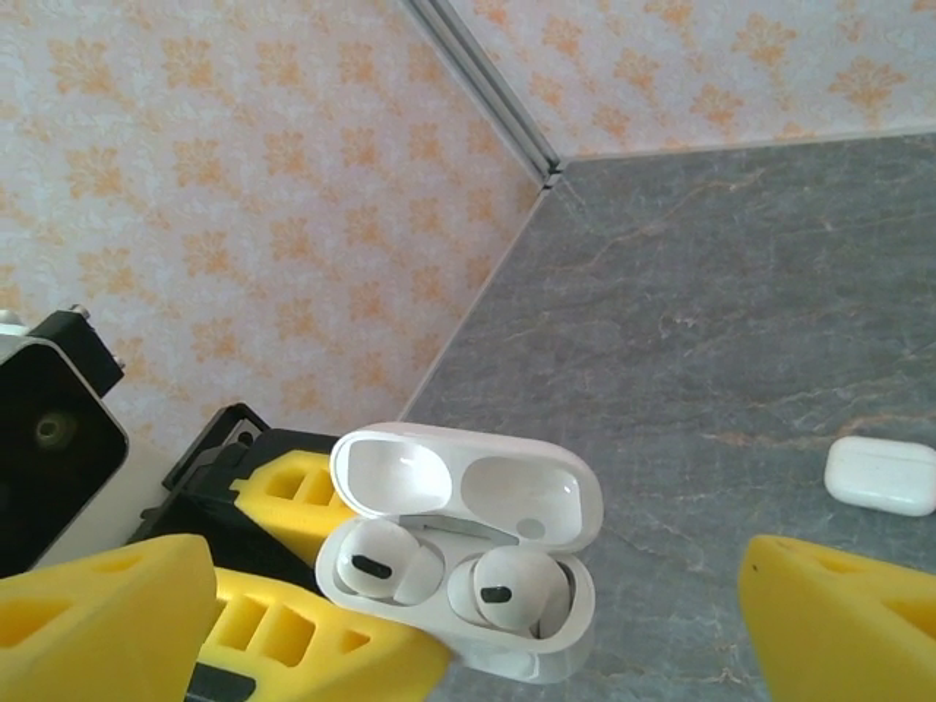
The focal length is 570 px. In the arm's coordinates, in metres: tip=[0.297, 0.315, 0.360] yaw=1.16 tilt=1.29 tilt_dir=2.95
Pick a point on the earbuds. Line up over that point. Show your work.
Earbuds: pixel (505, 593)
Where the gripper would land: (548, 600)
Error right in the picture ≈ -0.007 m
Error up in the picture ≈ 0.001 m
Picture right, in the arm's axes = (cos(yaw), sin(yaw)) = (cos(1.16), sin(1.16)) = (0.399, 0.917)
Picture up, in the arm's axes = (-sin(yaw), cos(yaw)) = (-0.917, 0.399)
Move = error right · picture right + error up · picture up = -0.007 · (0.399, 0.917) + 0.001 · (-0.917, 0.399) = (-0.004, -0.006) m
New position = tip + move = (0.297, 0.315) + (-0.004, -0.006) = (0.293, 0.309) m
Distance to move = √((-0.004)² + (-0.006)²) = 0.007 m
Lined up before moving (within 0.02 m)? 0.007 < 0.02, so yes
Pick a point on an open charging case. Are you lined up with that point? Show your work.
Open charging case: pixel (468, 505)
Where the gripper would land: (548, 600)
Error right in the picture ≈ -0.011 m
Error up in the picture ≈ 0.018 m
Picture right, in the arm's axes = (cos(yaw), sin(yaw)) = (cos(1.16), sin(1.16)) = (0.399, 0.917)
Picture up, in the arm's axes = (-sin(yaw), cos(yaw)) = (-0.917, 0.399)
Move = error right · picture right + error up · picture up = -0.011 · (0.399, 0.917) + 0.018 · (-0.917, 0.399) = (-0.021, -0.003) m
New position = tip + move = (0.297, 0.315) + (-0.021, -0.003) = (0.276, 0.312) m
Distance to move = √((-0.021)² + (-0.003)²) = 0.021 m
Lined up (within 0.02 m)? 0.021 ≥ 0.02, so no
